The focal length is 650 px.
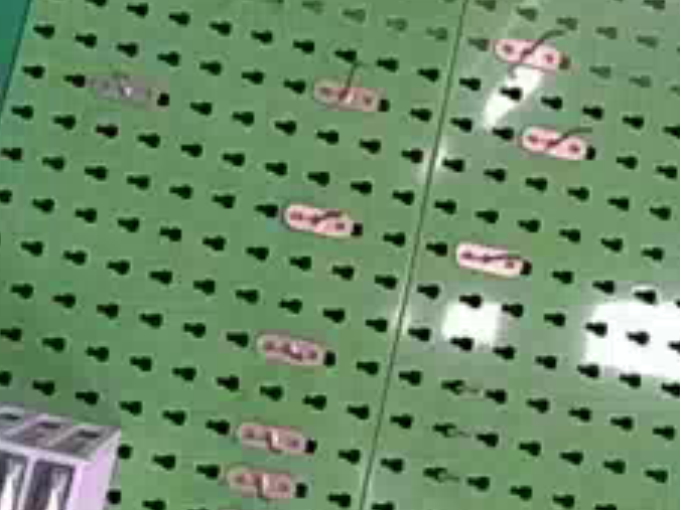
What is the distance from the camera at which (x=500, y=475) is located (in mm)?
748

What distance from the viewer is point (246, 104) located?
29.35 inches

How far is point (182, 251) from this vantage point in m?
0.723

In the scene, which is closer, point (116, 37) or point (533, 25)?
point (116, 37)

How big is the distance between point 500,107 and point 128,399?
0.542 metres

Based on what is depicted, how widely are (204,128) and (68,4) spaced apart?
21.6 cm

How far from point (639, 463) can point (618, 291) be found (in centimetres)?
19.6

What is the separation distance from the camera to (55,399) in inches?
27.25

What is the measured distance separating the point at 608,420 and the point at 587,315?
0.122 meters

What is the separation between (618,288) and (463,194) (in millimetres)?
208

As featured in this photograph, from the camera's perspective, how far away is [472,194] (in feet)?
2.526

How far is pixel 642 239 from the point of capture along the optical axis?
2.595ft

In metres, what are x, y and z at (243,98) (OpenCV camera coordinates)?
(-0.113, -0.181, 0.745)

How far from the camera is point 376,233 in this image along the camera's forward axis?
2.467ft

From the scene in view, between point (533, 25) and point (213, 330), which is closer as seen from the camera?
point (213, 330)

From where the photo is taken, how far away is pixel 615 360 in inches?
30.51

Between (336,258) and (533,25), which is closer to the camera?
(336,258)

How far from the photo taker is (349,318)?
0.740 m

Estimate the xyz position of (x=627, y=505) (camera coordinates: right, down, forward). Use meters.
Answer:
(0.321, 0.283, 0.764)

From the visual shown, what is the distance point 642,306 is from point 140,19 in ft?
2.188

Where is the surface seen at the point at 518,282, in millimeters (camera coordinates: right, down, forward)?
(201, 31, 768)
